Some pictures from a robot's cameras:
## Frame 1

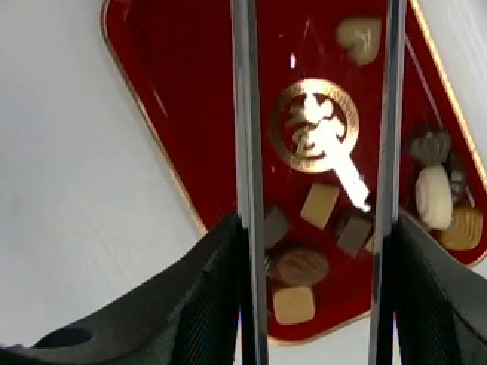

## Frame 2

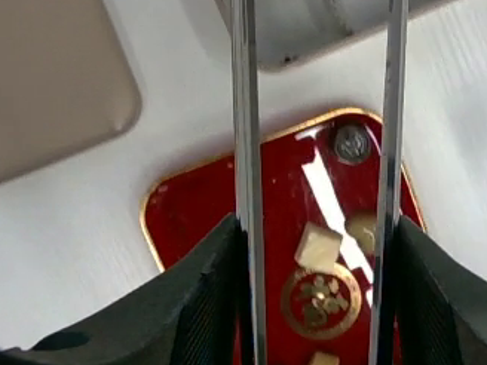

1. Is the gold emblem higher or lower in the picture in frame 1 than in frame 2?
higher
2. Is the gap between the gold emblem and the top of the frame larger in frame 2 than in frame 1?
yes
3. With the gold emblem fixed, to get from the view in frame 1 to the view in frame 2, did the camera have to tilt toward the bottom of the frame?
no
